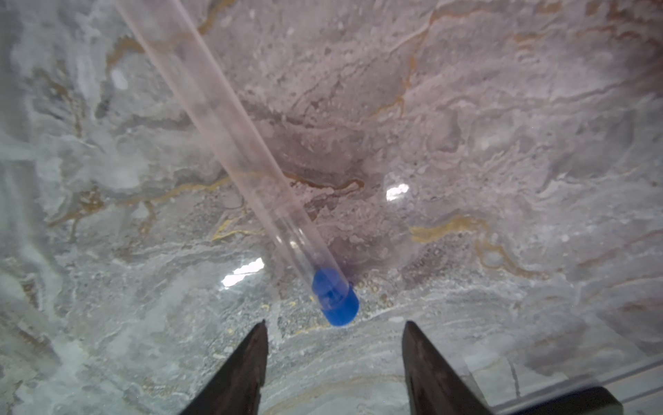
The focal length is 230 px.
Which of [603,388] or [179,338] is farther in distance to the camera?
[603,388]

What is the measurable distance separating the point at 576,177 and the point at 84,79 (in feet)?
0.575

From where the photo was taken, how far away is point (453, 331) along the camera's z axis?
0.396ft

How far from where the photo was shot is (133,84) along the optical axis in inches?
2.83

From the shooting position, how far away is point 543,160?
8.8cm

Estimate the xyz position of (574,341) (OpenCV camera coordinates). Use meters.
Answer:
(0.135, 0.072, 0.129)

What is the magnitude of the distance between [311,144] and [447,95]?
0.048m

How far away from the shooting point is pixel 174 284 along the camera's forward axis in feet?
0.330

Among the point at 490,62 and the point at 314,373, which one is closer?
the point at 490,62

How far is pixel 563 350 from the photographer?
13.1 centimetres

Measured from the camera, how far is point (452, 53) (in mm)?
73

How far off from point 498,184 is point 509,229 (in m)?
0.022

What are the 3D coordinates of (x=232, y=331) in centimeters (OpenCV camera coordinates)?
(-4.8, 5.8, 11.2)

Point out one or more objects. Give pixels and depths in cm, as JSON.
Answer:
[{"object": "blue cap", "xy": [336, 297], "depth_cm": 9.2}, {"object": "marble tabletop", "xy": [502, 143], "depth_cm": 8.5}]

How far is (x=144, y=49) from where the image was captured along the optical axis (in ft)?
0.225

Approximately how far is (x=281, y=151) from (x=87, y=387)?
0.521 feet

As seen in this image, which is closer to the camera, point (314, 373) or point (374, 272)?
point (374, 272)

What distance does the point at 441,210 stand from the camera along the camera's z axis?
94 mm
